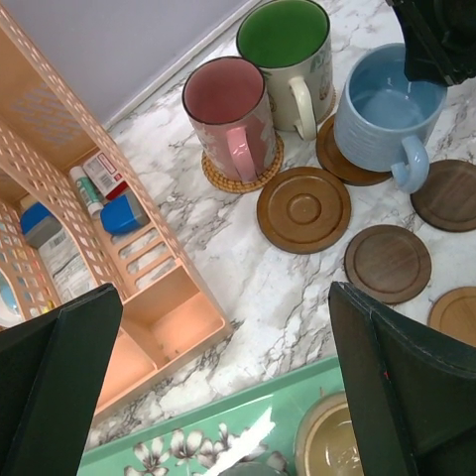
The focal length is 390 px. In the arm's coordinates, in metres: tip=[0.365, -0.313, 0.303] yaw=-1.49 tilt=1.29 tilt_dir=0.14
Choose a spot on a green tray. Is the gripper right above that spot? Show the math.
Green tray: at (264, 414)
Going straight down, the gripper lands at: (284, 367)
Gap right in the picture ~ -0.023 m
Gap up in the picture ~ -0.044 m
Picture right, in the arm's axes = (cos(yaw), sin(yaw)) = (cos(-1.49), sin(-1.49)) = (0.081, -0.997)
Picture up, in the arm's axes = (-sin(yaw), cos(yaw)) = (0.997, 0.081)
Move = gap right * picture right + gap up * picture up = -0.023 * (0.081, -0.997) + (-0.044) * (0.997, 0.081) = (-0.046, 0.019) m
Target = tip + move = (0.365, -0.313) + (-0.046, 0.019) = (0.319, -0.294) m
Length of the move = sqrt((-0.046)**2 + 0.019**2) = 0.050 m
Lined up (within 0.02 m)? 0.050 >= 0.02, so no
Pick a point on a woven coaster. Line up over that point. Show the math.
Woven coaster: at (215, 178)
Going straight down, the gripper lands at: (284, 367)
Gap right in the picture ~ -0.076 m
Gap up in the picture ~ 0.231 m
Picture right, in the arm's axes = (cos(yaw), sin(yaw)) = (cos(-1.49), sin(-1.49)) = (0.081, -0.997)
Picture up, in the arm's axes = (-sin(yaw), cos(yaw)) = (0.997, 0.081)
Move = gap right * picture right + gap up * picture up = -0.076 * (0.081, -0.997) + 0.231 * (0.997, 0.081) = (0.224, 0.094) m
Target = tip + move = (0.365, -0.313) + (0.224, 0.094) = (0.589, -0.219) m
Length of the move = sqrt(0.224**2 + 0.094**2) = 0.243 m
Lined up already (within 0.02 m)? 0.243 >= 0.02, so no
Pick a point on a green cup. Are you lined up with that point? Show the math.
Green cup: at (284, 39)
Going straight down, the gripper lands at: (284, 367)
Gap right in the picture ~ 0.024 m
Gap up in the picture ~ 0.373 m
Picture right, in the arm's axes = (cos(yaw), sin(yaw)) = (cos(-1.49), sin(-1.49)) = (0.081, -0.997)
Picture up, in the arm's axes = (-sin(yaw), cos(yaw)) = (0.997, 0.081)
Move = gap right * picture right + gap up * picture up = 0.024 * (0.081, -0.997) + 0.373 * (0.997, 0.081) = (0.374, 0.006) m
Target = tip + move = (0.365, -0.313) + (0.374, 0.006) = (0.739, -0.307) m
Length of the move = sqrt(0.374**2 + 0.006**2) = 0.374 m
Lined up (within 0.02 m)? 0.374 >= 0.02, so no
